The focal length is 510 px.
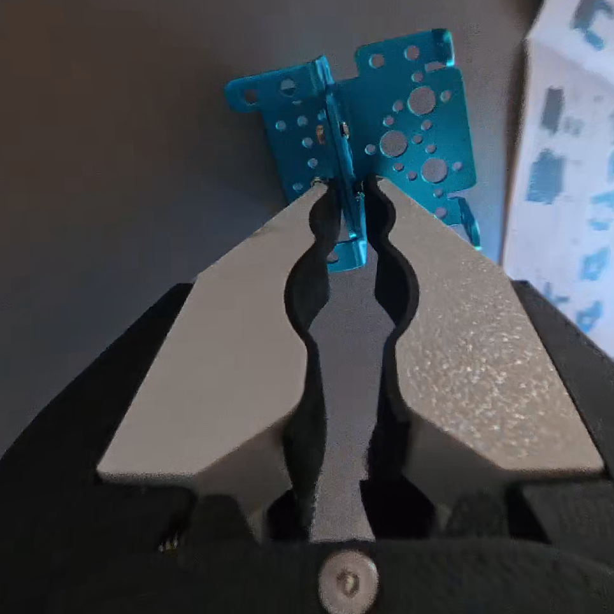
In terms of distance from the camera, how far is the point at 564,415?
0.071 metres

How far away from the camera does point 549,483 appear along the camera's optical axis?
65 mm

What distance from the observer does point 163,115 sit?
5.48 inches

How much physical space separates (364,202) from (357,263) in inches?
0.70

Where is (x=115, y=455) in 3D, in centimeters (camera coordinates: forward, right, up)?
(7.3, -2.4, -1.8)

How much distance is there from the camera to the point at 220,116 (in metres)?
0.150

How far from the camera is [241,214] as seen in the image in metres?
0.163

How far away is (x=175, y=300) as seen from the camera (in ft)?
0.312

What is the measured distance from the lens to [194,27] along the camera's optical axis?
138 millimetres

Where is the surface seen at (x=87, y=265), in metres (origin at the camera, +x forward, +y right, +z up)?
(0.139, -0.056, 0.012)

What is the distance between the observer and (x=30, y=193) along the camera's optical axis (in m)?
0.126

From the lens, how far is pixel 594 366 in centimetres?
7.7

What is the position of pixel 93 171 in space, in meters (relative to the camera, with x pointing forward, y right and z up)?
(0.133, -0.054, 0.036)
